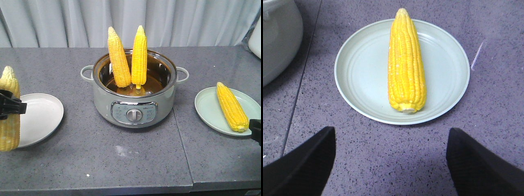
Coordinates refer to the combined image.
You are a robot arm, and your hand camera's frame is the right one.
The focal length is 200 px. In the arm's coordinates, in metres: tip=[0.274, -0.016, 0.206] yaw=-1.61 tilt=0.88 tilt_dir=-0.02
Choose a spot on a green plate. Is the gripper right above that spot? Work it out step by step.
Green plate: at (361, 78)
Going straight down, the gripper lands at: (393, 173)
Offset right in the image ≈ -0.049 m
Offset up in the image ≈ 0.134 m
Image right, in the arm's axes = (cos(yaw), sin(yaw)) = (cos(-1.61), sin(-1.61)) = (-0.039, -0.999)
Image up, in the arm's axes = (-sin(yaw), cos(yaw)) = (0.999, -0.039)
Move = offset right · image right + offset up · image up = -0.049 · (-0.039, -0.999) + 0.134 · (0.999, -0.039) = (0.136, 0.044) m
Goal = tip + move = (0.274, -0.016) + (0.136, 0.044) = (0.410, 0.028) m
Distance to move = √(0.136² + 0.044²) = 0.143 m
Lined up (within 0.02 m)? 0.143 ≥ 0.02, so no
